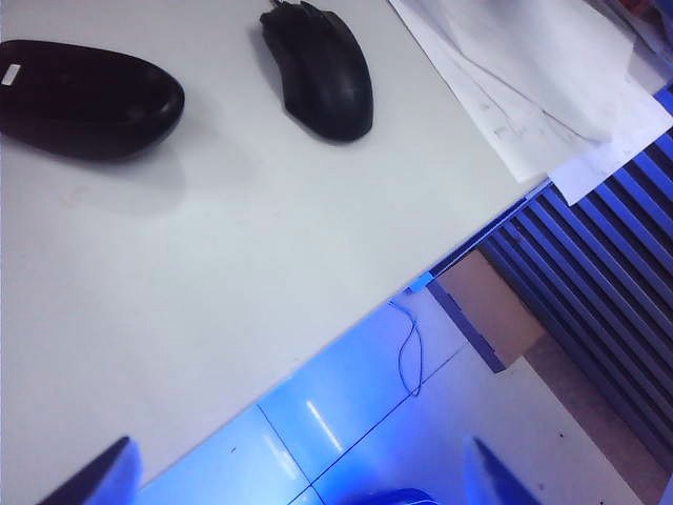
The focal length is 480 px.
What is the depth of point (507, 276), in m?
1.296
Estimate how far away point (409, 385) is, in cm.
108.1
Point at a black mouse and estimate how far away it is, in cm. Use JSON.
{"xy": [317, 52], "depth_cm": 32.1}
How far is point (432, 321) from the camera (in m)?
1.175
